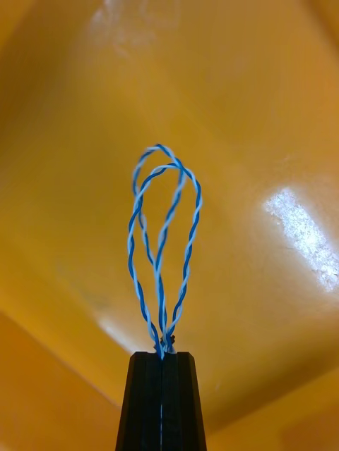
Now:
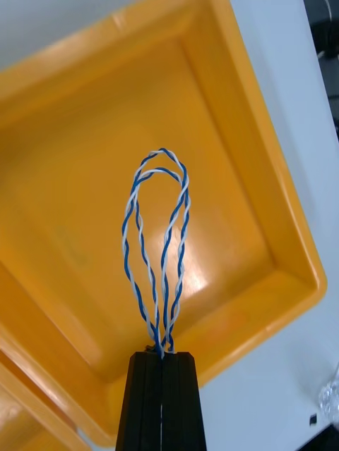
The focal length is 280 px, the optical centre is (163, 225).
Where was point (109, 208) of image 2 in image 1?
[119, 216]
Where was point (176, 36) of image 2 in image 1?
out of view
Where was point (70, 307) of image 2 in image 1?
[100, 359]
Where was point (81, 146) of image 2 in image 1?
[48, 123]
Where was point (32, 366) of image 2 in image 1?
out of view
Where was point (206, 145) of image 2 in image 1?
[286, 54]
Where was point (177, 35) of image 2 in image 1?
out of view
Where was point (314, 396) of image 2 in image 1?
out of view
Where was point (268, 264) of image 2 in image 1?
out of view
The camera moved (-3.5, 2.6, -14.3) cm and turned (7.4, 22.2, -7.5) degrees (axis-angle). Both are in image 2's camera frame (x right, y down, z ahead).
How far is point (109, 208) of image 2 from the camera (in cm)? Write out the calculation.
In image 1: (119, 216)
Lens distortion: small
Corrected for the turn = (119, 216) rotated by (-7.4, -22.2, 7.5) degrees = (-7, 240)
Disparity in x = -7 - 109 = -116 px
Pixels from centre = -7 - 163 = -170 px
Depth = (focal length * move right - pixels from centre * move ahead) / disparity = (280 * (-3.5) - (-170) * (-14.3)) / (-116) = (-980 - 2431) / (-116) = -3411 / (-116) = 29.4 cm
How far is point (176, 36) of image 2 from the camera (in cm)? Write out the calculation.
In image 1: out of view, so can't triangulate
Depth: about 26.9 cm
